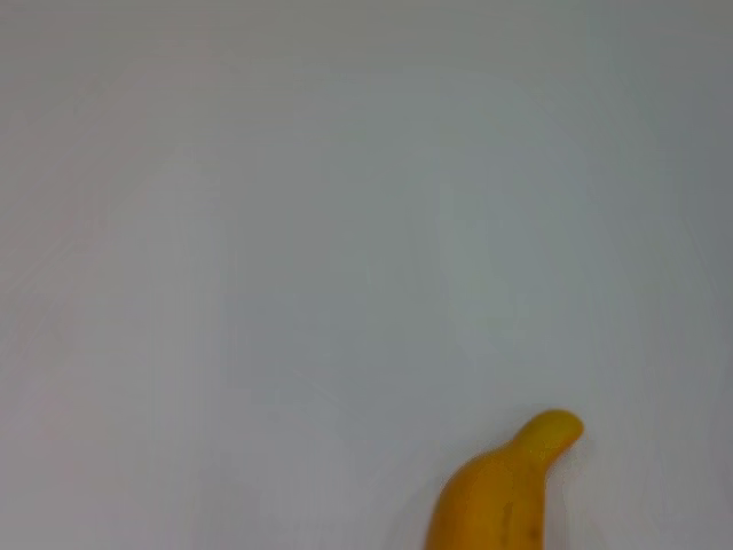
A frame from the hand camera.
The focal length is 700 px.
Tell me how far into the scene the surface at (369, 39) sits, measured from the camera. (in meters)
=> 0.407
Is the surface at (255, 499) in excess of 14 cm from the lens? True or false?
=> true
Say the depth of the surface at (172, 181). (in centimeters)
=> 34.2
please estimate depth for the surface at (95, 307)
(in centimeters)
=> 29.5
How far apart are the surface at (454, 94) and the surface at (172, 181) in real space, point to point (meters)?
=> 0.157
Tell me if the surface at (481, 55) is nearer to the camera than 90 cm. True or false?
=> true
